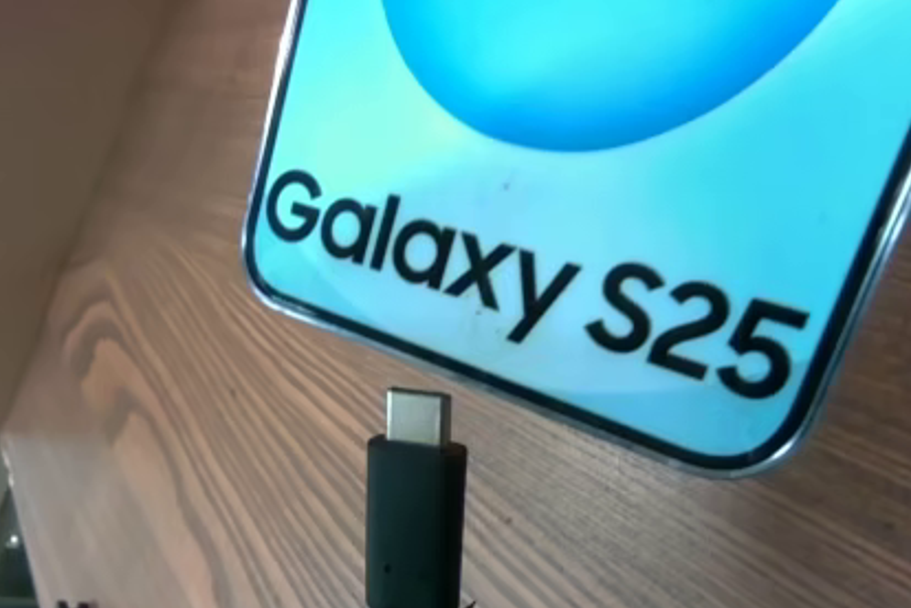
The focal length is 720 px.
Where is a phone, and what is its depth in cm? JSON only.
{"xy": [582, 194], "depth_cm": 7.3}
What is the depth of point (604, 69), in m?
0.071
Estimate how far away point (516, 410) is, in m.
0.239
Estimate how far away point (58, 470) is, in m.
0.584
